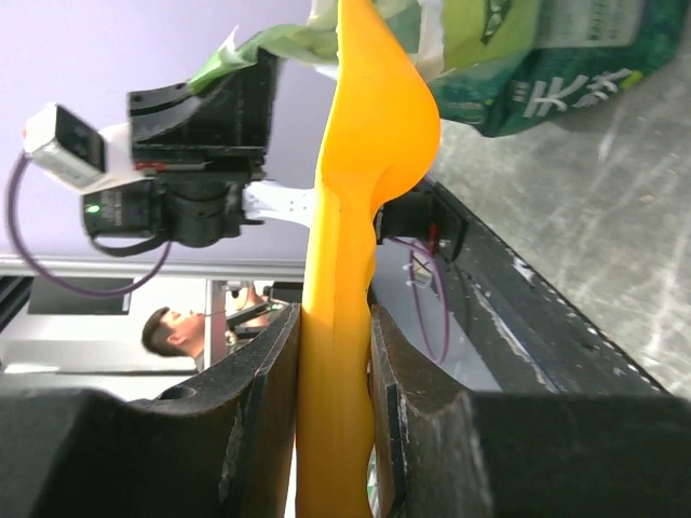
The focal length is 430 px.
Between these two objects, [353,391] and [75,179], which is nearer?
[353,391]

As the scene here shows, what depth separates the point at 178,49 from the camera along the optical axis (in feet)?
2.252

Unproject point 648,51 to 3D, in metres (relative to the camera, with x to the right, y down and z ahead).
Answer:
(0.176, -0.123, 0.250)

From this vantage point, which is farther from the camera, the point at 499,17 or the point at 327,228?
the point at 499,17

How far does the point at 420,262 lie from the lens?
61.5cm

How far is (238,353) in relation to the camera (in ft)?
0.312

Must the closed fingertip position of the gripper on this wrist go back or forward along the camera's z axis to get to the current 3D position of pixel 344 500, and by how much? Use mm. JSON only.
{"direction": "back", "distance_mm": 43}

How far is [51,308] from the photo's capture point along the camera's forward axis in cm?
95.3

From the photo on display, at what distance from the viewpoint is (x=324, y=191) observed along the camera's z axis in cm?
14.9

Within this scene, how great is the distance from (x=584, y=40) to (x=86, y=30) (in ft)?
2.352

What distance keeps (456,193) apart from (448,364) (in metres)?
0.210

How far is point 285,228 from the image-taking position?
0.868 metres

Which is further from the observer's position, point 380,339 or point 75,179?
point 75,179

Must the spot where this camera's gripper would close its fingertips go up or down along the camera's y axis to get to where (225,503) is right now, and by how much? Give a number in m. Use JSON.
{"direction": "down", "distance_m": 0.019}

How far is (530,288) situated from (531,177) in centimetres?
10.0

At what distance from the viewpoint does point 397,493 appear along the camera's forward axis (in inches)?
2.58

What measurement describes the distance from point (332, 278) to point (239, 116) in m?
0.230

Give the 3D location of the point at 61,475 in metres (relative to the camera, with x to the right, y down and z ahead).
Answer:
(-0.021, 0.016, 0.031)

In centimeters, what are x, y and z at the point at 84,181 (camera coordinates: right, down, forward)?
(-19.8, -5.5, 31.0)

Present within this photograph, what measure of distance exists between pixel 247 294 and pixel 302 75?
3.089 ft

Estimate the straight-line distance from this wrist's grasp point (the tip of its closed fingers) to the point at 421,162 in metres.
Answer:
0.064

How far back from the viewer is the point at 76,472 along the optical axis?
3.2 cm

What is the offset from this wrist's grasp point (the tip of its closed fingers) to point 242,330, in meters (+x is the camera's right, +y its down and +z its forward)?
(-0.396, 0.248, 1.384)

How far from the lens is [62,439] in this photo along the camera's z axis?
0.031 m

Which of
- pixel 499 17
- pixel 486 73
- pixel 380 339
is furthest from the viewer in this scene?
pixel 486 73

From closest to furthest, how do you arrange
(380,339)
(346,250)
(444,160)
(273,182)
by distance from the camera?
(380,339), (346,250), (444,160), (273,182)

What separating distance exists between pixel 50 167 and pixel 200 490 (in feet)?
1.020
